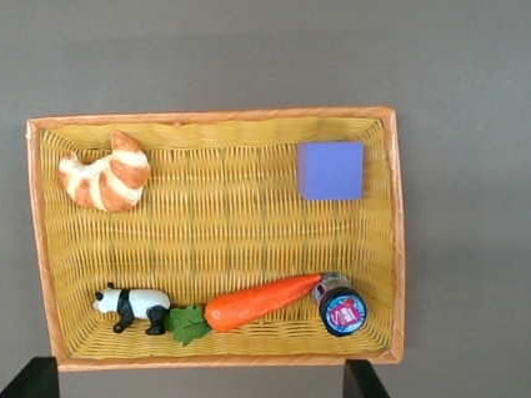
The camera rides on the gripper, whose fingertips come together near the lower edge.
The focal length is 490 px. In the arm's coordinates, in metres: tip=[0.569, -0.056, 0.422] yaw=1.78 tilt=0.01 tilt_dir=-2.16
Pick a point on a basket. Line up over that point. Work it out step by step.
Basket: pixel (220, 223)
Where the gripper would land: (226, 229)
Gap right in the image: about -0.008 m
Gap up in the image: about 0.007 m
Image right, in the arm's axes = (cos(yaw), sin(yaw)) = (cos(1.78), sin(1.78)) = (-0.208, 0.978)
Image up, in the arm's axes = (-sin(yaw), cos(yaw)) = (-0.978, -0.208)
Move = gap right * image right + gap up * image up = -0.008 * (-0.208, 0.978) + 0.007 * (-0.978, -0.208) = (-0.005, -0.009) m
Target = tip + move = (0.569, -0.056) + (-0.005, -0.009) = (0.564, -0.065) m
Distance to move = sqrt((-0.005)^2 + (-0.009)^2) = 0.010 m
Lined up to begin with (within 0.02 m)? 0.010 < 0.02, so yes
